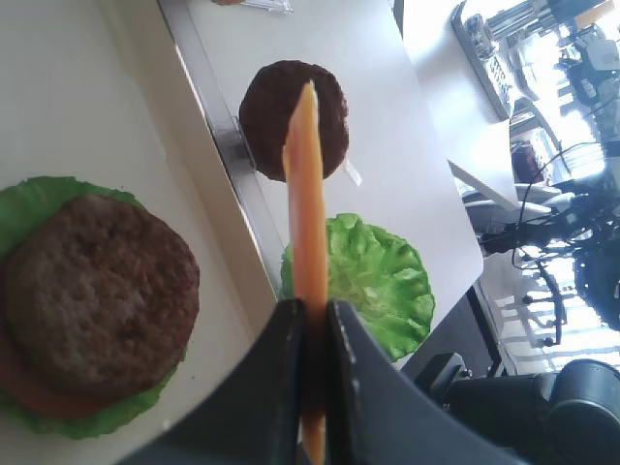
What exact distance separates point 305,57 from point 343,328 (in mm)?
406

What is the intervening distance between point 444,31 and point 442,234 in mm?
606

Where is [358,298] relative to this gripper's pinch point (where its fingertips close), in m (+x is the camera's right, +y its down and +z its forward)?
(0.033, 0.034, 0.215)

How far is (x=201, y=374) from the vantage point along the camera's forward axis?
281 millimetres

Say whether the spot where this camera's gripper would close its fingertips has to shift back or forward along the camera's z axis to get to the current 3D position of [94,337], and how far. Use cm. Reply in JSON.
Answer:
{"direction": "forward", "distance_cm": 7.4}

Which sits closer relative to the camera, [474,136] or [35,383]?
[35,383]

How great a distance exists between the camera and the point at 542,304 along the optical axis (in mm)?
3120

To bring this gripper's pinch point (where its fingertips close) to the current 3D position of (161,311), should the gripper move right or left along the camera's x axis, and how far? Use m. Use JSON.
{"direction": "left", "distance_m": 0.071}

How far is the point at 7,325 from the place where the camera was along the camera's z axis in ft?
0.602

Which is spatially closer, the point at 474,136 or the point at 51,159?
the point at 51,159

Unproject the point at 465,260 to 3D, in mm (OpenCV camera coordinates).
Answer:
(202, 64, 624)

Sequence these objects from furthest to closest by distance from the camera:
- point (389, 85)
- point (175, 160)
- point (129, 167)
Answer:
1. point (389, 85)
2. point (175, 160)
3. point (129, 167)

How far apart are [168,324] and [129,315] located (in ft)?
0.064

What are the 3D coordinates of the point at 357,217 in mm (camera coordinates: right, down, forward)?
(32, 4, 324)

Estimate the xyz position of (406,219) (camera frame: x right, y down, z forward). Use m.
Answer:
(0.108, 0.010, 0.537)

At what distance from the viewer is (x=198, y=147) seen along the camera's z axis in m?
0.311

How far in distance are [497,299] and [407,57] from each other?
9.487 ft

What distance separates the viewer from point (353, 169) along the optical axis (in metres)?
0.483

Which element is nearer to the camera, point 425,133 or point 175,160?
point 175,160

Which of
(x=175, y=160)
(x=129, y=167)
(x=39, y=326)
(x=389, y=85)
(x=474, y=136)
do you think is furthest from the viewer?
(x=474, y=136)

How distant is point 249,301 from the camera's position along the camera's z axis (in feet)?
1.040

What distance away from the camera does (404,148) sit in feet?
1.901

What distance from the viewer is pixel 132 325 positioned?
209mm

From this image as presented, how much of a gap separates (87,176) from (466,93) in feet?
2.968

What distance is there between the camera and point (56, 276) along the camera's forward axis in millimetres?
191

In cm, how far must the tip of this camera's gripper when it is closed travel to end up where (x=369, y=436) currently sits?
5.8
